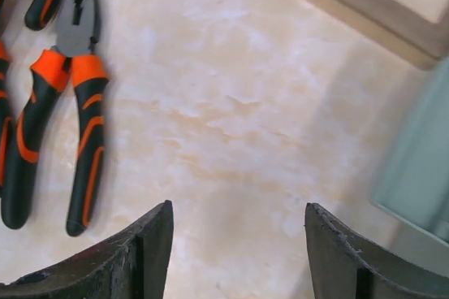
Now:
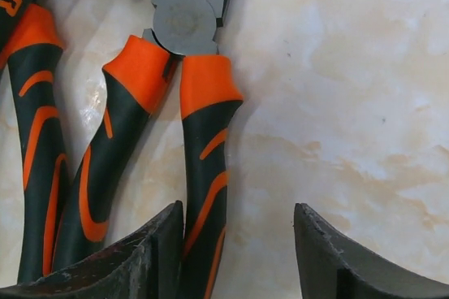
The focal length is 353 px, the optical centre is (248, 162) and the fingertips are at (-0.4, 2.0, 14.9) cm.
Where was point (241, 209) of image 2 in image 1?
[116, 142]
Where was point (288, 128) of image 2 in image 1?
[140, 94]
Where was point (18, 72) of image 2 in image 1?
out of view
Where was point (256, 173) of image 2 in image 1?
[123, 121]
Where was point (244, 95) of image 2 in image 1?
[112, 77]
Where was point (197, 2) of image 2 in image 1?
[79, 29]
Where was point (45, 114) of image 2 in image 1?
out of view
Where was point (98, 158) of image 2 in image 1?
[28, 114]
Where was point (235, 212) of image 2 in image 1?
[113, 144]
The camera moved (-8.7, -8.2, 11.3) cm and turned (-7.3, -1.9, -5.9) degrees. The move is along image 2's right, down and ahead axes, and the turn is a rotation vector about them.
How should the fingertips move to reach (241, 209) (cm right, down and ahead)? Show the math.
Same point in image 1: (116, 142)
Lens distortion: small
Without the rotation = (116, 142) rotated by (7.3, 1.9, 5.9) degrees = (132, 84)
Shift in y = 84 − 209 = -125 px
Pixels from centre = 84 − 162 = -78 px
Depth = (focal length × move down − pixels from centre × move ahead) / shift = (353 × (-8.2) − (-78) × 11.3) / (-125) = (-2894.6 − (-881.4)) / (-125) = -2013.2 / (-125) = 16.1 cm
Right of the camera = (x − centre x) × depth / focal length = (241 − 248) × 16.1 / 353 = -0.3 cm
Down from the camera = (y − centre y) × depth / focal length = (209 − 162) × 16.1 / 353 = 2.1 cm
From the fingertips = (right, down, depth) − fingertips = (-0.3, 2.1, 16.1) − (-0.4, 2.0, 14.9) = (0.1, 0.1, 1.2) cm
Between the fingers? maybe
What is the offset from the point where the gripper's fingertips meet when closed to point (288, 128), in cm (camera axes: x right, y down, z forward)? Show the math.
Same point in image 1: (140, 94)
Lens distortion: small
Without the rotation = (140, 94) rotated by (7.3, 1.9, 5.9) degrees = (159, 36)
Shift in x = 159 − 288 = -129 px
Pixels from centre = 159 − 248 = -89 px
Depth = (focal length × move right − pixels from centre × move ahead) / shift = (353 × (-8.7) − (-89) × 11.3) / (-129) = (-3071.1 − (-1005.7)) / (-129) = -2065.4 / (-129) = 16.0 cm
Right of the camera = (x − centre x) × depth / focal length = (288 − 248) × 16.0 / 353 = 1.8 cm
Down from the camera = (y − centre y) × depth / focal length = (128 − 162) × 16.0 / 353 = -1.5 cm
From the fingertips = (right, down, depth) − fingertips = (1.8, -1.5, 16.0) − (-0.4, 2.0, 14.9) = (2.2, -3.5, 1.1) cm
Between the fingers? no
